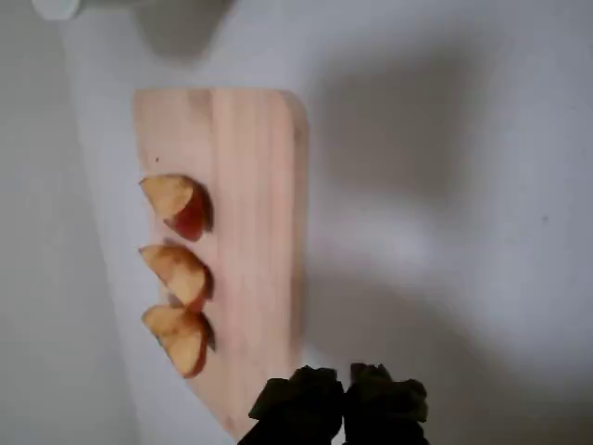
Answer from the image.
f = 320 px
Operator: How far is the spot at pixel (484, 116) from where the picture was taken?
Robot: The camera is 0.064 m from the spot at pixel (484, 116).
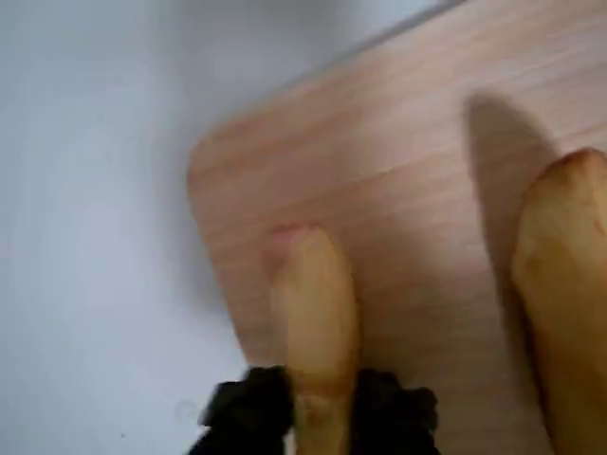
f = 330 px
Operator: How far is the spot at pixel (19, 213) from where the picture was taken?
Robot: The camera is 0.190 m from the spot at pixel (19, 213).
